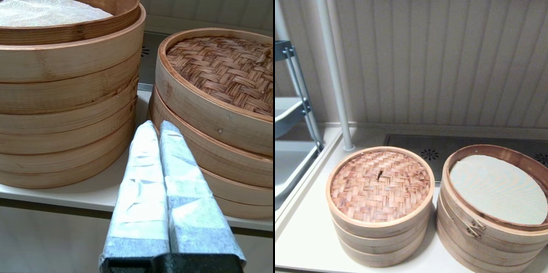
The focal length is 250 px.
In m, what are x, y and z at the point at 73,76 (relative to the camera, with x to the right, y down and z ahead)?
(-0.060, -0.057, 0.239)

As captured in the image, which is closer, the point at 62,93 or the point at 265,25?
the point at 62,93

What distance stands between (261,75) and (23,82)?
0.926 feet

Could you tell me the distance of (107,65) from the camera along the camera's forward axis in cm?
25.6

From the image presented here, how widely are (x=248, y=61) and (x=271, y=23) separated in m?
0.408

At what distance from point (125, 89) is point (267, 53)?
0.702 ft

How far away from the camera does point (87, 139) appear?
307mm

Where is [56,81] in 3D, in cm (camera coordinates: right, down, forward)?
(-7.5, -5.2, 23.6)

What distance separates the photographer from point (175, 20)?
2.185 ft

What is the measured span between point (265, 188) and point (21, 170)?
29.2 cm

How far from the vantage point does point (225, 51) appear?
1.171 ft

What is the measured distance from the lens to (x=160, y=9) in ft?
2.131

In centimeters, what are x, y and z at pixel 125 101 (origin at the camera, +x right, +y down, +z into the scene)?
(-1.3, -4.4, 32.0)

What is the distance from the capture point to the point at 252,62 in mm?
340

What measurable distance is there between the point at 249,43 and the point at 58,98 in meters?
0.301

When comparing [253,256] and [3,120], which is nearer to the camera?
[3,120]

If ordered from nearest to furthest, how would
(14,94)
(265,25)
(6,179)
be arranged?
(14,94)
(6,179)
(265,25)

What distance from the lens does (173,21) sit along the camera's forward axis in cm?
66.8

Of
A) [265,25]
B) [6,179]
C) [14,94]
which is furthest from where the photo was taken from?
[265,25]

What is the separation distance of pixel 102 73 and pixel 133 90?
8.0cm

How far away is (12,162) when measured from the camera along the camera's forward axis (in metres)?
0.303

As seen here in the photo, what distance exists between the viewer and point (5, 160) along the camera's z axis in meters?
0.301
